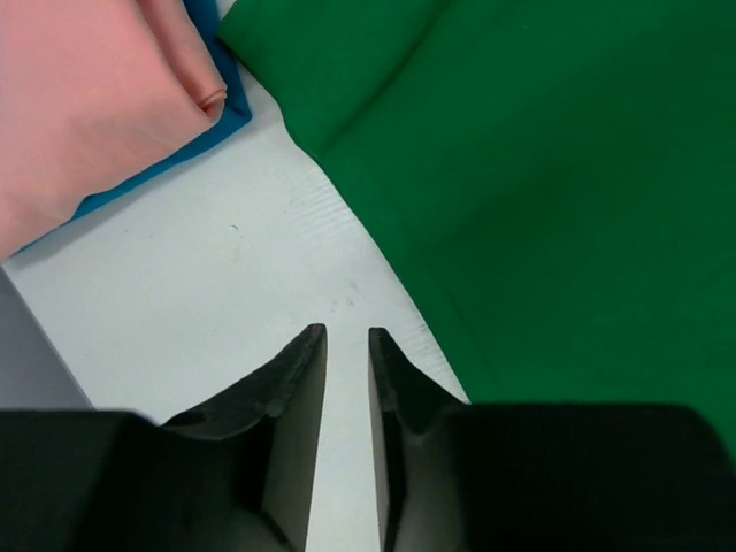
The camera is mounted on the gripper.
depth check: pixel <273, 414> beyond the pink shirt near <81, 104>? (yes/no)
no
